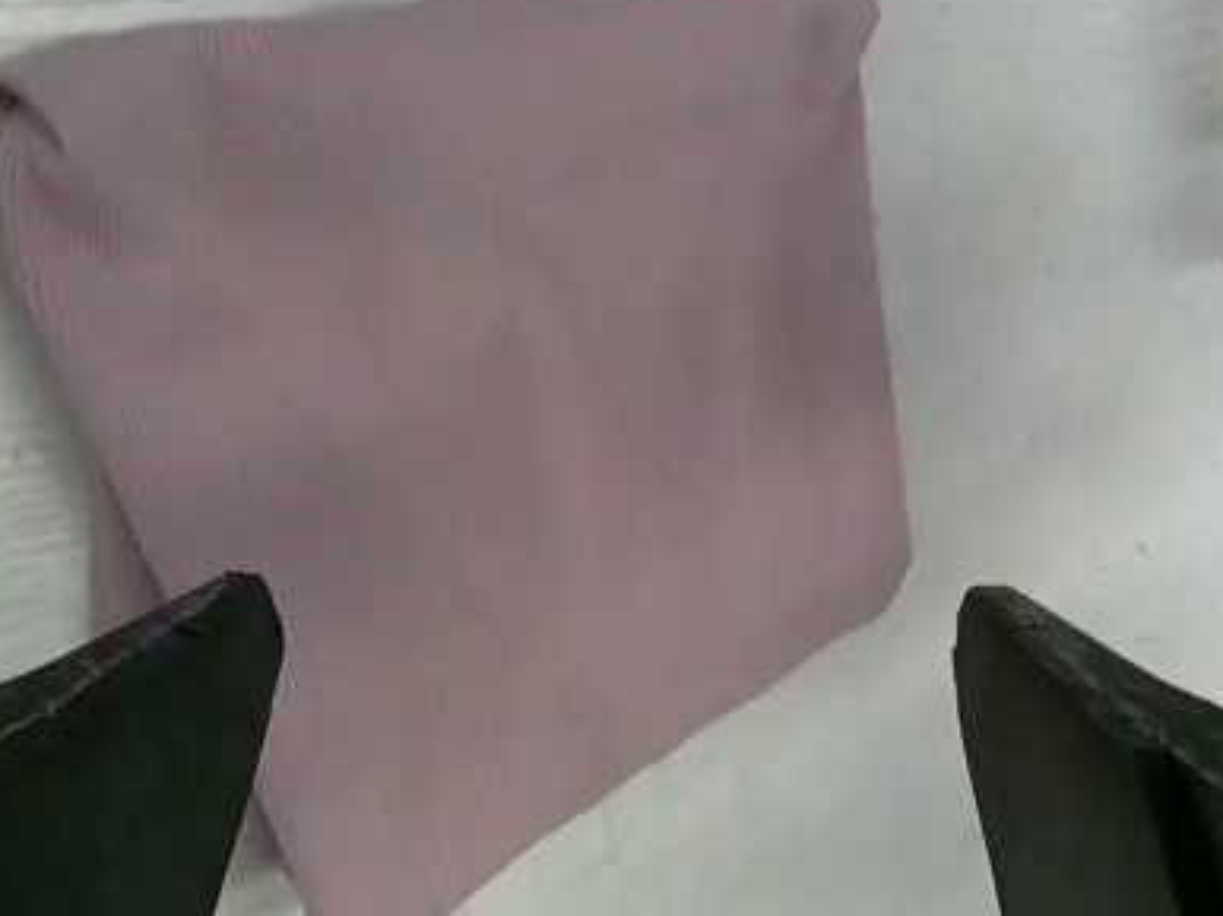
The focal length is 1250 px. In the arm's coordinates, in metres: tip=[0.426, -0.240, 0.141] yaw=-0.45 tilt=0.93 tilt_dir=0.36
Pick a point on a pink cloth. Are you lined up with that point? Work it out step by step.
Pink cloth: pixel (457, 315)
Going straight down, the gripper lands at: (244, 453)
Gap right in the picture ≈ 0.044 m
Gap up in the picture ≈ 0.021 m
Picture right, in the arm's axes = (cos(yaw), sin(yaw)) = (cos(-0.45), sin(-0.45)) = (0.900, -0.435)
Picture up, in the arm's axes = (-sin(yaw), cos(yaw)) = (0.435, 0.900)
Move = gap right × picture right + gap up × picture up = 0.044 × (0.900, -0.435) + 0.021 × (0.435, 0.900) = (0.049, 0.000) m
Goal = tip + move = (0.426, -0.240) + (0.049, 0.000) = (0.475, -0.240) m
Distance to move = √(0.049² + 0.000²) = 0.049 m
Lined up (within 0.02 m)? 0.049 ≥ 0.02, so no
